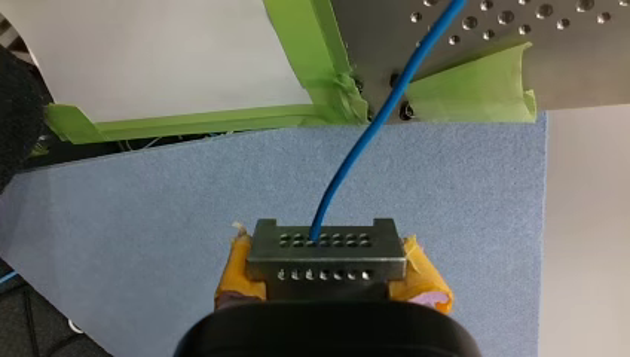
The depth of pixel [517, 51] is 27.7 cm.
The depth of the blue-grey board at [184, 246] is 51.9 cm.
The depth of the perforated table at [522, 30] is 27.1 cm.
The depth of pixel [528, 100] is 30.6 cm.
